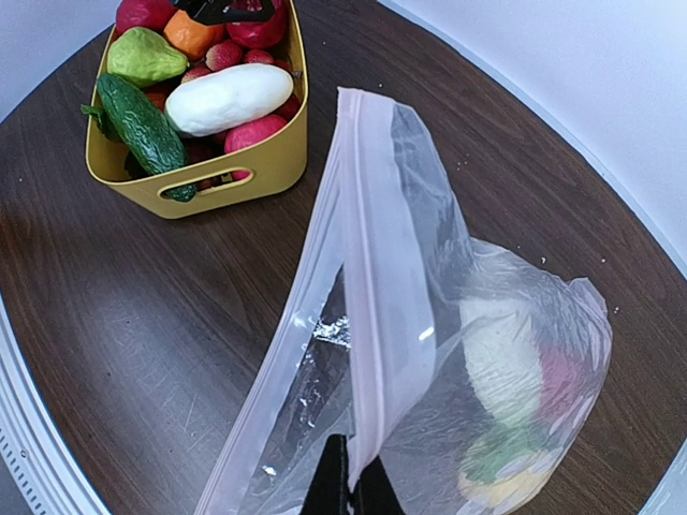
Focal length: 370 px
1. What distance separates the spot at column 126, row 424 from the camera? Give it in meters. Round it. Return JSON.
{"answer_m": 0.30}
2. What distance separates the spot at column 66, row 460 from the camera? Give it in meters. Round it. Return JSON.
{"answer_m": 0.28}
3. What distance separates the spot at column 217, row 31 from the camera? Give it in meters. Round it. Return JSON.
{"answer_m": 0.33}
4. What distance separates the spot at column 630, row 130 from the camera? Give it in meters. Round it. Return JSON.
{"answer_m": 0.33}
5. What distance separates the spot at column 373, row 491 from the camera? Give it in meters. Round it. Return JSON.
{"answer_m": 0.06}
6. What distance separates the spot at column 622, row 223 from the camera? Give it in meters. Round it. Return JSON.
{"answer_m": 0.37}
